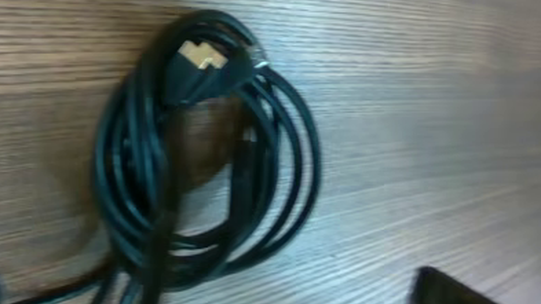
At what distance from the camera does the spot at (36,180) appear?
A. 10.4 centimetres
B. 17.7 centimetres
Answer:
B
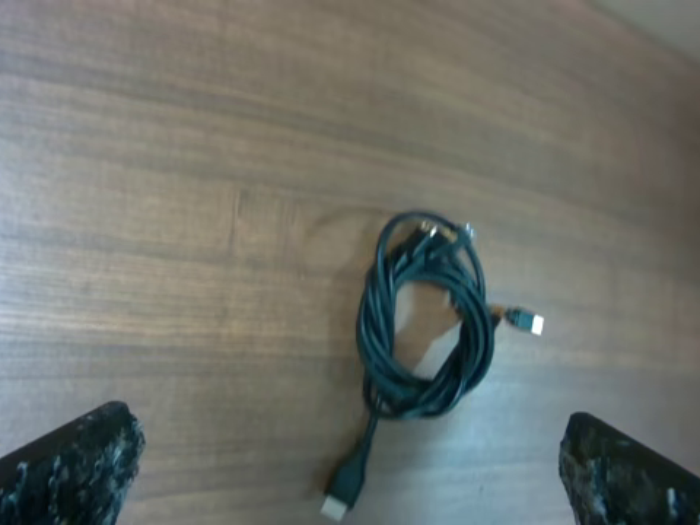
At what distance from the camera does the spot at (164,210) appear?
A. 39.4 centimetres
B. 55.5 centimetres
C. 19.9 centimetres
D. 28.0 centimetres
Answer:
D
